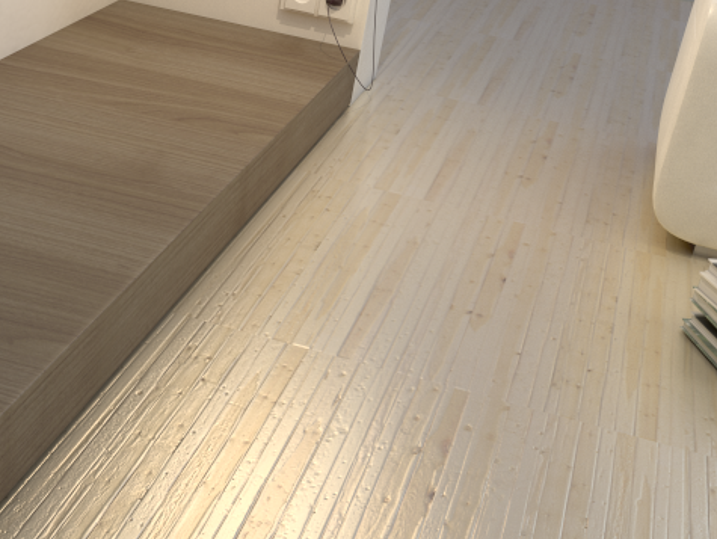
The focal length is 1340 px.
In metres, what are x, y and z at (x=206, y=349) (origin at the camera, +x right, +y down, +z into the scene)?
(-0.27, 0.14, 2.34)

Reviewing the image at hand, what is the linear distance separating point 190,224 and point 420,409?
0.54m

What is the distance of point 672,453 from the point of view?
90.9 inches

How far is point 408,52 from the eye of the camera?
447 centimetres

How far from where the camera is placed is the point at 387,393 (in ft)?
7.60

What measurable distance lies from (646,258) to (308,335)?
1.00 meters

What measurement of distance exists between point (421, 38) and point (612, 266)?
184cm

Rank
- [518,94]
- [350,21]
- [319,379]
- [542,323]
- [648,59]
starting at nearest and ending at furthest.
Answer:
[319,379]
[542,323]
[350,21]
[518,94]
[648,59]

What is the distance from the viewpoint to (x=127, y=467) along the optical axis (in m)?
1.96

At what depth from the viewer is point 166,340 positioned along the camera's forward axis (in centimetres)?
235

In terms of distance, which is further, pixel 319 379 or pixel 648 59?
pixel 648 59

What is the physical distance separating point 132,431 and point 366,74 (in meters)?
2.09

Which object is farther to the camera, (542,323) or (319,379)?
(542,323)

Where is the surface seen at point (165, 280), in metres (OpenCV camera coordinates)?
(-0.34, 0.02, 2.35)

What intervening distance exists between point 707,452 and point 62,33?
195 centimetres

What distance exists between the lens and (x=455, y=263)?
2.90m

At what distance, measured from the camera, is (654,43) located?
5.18 metres

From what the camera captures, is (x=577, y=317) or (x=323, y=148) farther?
(x=323, y=148)

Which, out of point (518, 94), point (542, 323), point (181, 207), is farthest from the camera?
point (518, 94)

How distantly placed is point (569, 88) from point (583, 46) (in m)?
0.62

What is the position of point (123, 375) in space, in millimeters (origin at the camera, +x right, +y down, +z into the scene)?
(-392, 176, 2205)

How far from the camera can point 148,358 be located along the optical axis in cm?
227

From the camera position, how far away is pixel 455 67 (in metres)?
4.40
